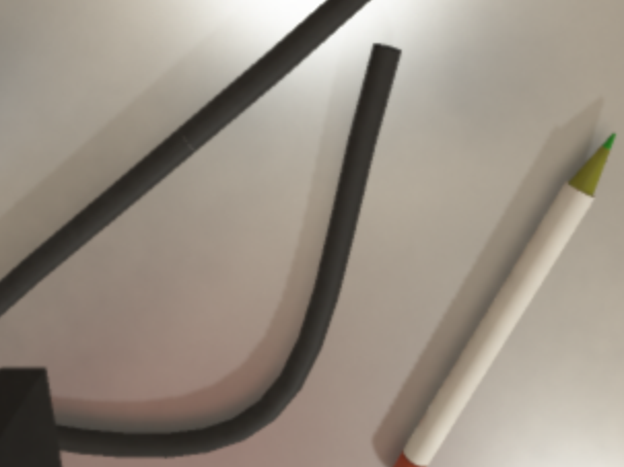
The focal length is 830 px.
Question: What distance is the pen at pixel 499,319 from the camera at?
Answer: 20.4 cm.

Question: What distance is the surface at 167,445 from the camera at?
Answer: 22.0 cm.

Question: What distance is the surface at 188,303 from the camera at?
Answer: 21.2 cm.

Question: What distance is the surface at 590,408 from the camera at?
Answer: 22.2 cm.

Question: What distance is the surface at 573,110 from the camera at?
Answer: 19.3 cm.

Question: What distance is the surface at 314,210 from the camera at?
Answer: 20.2 cm.

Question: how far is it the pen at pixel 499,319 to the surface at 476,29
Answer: 7.0 cm.

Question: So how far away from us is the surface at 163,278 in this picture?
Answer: 20.9 cm.

